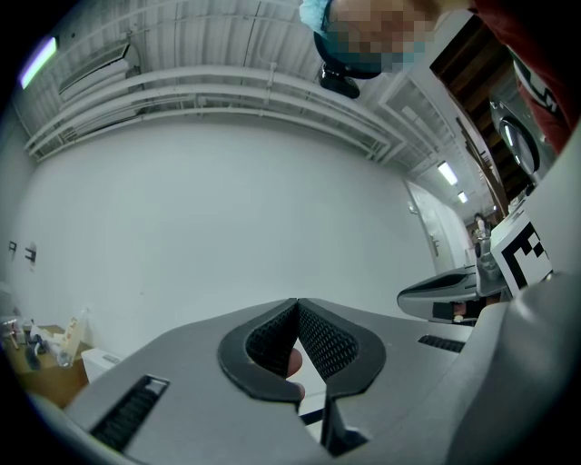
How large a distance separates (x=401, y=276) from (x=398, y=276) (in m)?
0.055

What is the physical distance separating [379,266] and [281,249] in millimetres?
735

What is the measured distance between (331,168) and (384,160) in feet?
3.417

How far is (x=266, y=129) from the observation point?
1.125m

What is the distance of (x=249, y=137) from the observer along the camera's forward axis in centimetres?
101.1

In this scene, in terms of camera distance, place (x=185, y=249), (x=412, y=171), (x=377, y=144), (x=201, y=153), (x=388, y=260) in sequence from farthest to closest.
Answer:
1. (x=412, y=171)
2. (x=377, y=144)
3. (x=388, y=260)
4. (x=201, y=153)
5. (x=185, y=249)

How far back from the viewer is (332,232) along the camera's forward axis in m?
0.884

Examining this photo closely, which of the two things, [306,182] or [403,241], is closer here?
[306,182]

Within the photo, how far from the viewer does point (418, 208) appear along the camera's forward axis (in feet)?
5.078

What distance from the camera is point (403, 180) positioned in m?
1.714

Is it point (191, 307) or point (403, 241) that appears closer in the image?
point (191, 307)

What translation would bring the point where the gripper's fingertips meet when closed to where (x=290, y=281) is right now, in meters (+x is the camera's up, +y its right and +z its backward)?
(-0.208, -0.015, -0.570)

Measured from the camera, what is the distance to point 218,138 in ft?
3.004

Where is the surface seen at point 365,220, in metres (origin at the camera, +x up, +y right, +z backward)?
(0.089, 0.594, -1.036)

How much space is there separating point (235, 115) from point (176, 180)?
961 mm

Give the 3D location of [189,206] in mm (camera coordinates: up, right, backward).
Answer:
(139, -581, -663)

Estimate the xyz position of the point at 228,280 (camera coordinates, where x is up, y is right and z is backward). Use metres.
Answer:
(-0.233, -0.303, -0.595)

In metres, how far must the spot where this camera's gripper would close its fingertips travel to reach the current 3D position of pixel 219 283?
0.615

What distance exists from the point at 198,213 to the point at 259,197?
0.365 m

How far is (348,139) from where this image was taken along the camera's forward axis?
4.211ft

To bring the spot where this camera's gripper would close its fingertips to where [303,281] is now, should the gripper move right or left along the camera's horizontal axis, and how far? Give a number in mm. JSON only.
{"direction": "right", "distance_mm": 52}

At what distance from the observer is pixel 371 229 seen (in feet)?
3.351

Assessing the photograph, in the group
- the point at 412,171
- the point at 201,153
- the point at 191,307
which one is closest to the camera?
the point at 191,307

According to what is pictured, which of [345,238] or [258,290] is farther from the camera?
[345,238]

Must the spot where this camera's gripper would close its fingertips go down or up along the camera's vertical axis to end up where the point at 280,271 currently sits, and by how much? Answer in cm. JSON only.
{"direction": "down", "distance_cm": 15.2}

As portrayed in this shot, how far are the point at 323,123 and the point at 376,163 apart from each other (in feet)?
2.833

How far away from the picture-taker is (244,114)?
1.108 metres
